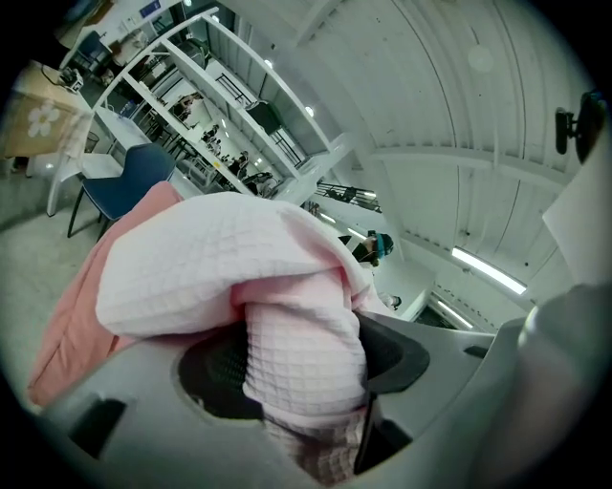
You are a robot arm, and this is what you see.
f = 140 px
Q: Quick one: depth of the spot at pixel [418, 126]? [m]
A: 1.08 m.
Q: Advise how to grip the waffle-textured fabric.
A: Pinch a raised fold gently and lift slowly so it doesn't snag or slip.
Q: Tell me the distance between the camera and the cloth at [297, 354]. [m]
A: 0.05 m.
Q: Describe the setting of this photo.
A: A large indoor workspace
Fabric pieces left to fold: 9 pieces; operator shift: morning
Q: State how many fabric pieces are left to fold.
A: 9 pieces
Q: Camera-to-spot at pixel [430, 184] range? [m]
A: 1.52 m.
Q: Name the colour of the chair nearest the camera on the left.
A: Dark blue
